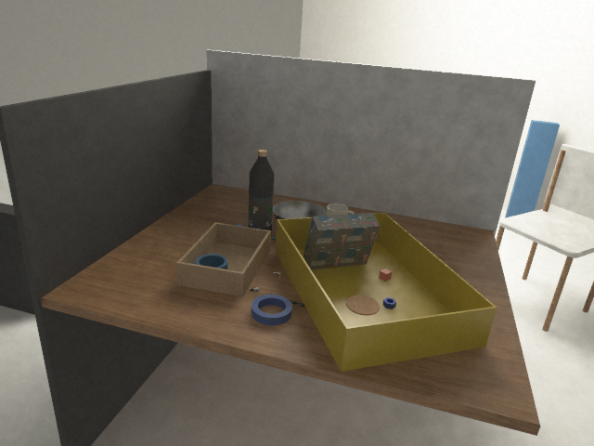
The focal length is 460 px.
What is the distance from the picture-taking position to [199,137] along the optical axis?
1.958 metres

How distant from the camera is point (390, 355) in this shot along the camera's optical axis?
1.087 m

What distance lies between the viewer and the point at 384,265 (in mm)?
1535

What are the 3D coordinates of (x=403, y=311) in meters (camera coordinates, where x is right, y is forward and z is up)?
(0.298, 1.294, -0.249)

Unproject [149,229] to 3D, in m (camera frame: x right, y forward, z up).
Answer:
(-0.533, 1.671, -0.025)

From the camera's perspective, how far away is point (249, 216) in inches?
65.32

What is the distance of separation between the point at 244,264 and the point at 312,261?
21.9 cm

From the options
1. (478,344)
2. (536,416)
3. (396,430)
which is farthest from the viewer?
(396,430)

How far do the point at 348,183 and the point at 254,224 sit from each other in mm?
521

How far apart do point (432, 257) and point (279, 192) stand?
34.95 inches

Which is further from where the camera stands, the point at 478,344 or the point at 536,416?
the point at 478,344

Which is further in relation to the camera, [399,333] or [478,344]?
[478,344]

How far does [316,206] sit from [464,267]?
58.4cm

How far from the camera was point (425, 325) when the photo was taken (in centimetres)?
108.2

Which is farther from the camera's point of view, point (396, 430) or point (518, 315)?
point (518, 315)

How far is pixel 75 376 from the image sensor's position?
1.444m

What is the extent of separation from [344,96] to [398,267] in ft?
2.416

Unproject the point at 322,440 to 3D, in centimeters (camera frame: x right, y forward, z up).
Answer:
(9.2, 166.7, -78.7)

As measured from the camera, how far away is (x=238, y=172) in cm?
210.2

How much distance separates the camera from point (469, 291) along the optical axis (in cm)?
122.0

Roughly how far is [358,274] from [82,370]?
3.060ft

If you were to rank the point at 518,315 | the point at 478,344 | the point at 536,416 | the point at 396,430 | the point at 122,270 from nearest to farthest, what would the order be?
the point at 536,416 → the point at 478,344 → the point at 122,270 → the point at 396,430 → the point at 518,315

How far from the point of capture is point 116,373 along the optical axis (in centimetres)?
166.1
